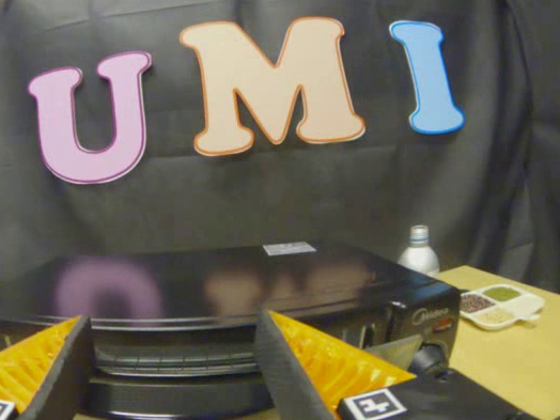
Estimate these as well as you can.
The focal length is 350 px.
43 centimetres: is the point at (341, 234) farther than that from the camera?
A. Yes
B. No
A
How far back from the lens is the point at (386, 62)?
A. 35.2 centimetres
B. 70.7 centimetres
B
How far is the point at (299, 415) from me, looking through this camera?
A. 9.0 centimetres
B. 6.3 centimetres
A
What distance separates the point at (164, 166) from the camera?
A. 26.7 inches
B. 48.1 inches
A
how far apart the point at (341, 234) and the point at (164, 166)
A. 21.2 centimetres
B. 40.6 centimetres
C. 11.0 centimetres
B
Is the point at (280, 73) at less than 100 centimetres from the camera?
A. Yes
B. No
A
